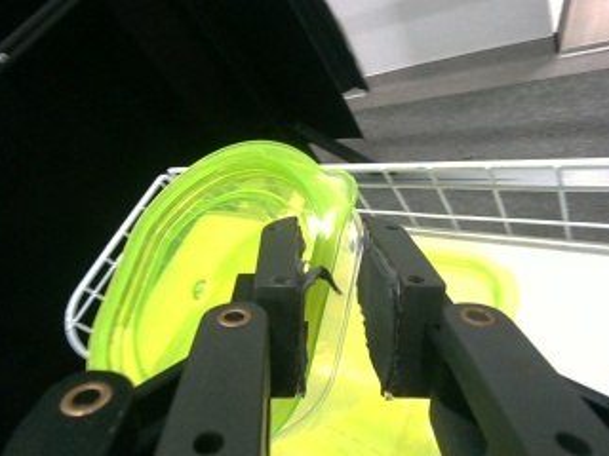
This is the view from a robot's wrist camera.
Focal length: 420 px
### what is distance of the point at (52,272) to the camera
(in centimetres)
Around 108.2 cm.

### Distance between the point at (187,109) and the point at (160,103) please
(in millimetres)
That's roughly 87 mm.

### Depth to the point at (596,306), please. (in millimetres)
Looks like 170 mm.

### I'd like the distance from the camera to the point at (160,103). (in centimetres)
Close to 122.7 cm.

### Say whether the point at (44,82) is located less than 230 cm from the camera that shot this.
yes

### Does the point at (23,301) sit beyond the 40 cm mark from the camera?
yes

